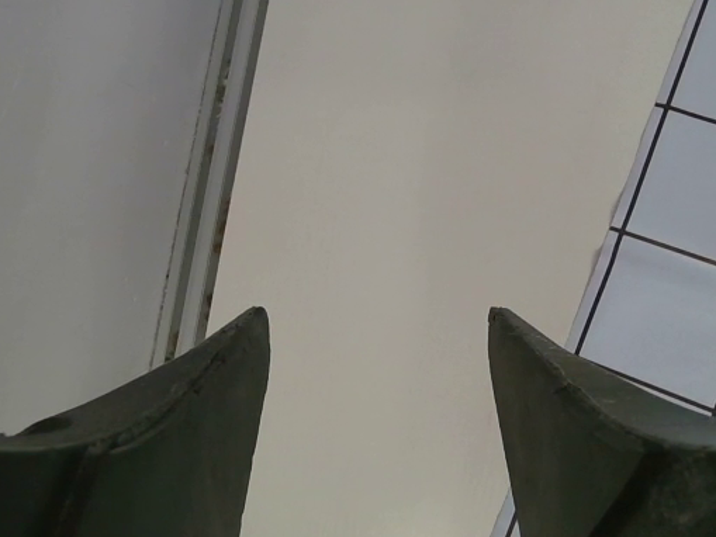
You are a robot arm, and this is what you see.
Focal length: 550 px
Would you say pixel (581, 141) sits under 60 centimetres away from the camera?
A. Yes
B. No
A.
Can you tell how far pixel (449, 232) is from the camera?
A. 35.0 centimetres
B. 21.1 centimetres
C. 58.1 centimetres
A.
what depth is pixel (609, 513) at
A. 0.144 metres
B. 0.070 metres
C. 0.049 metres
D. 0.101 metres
B.
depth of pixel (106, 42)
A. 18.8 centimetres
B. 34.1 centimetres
B.
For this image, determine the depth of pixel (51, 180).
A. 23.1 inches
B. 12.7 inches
B.
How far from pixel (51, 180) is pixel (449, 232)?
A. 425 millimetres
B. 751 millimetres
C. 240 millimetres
C.
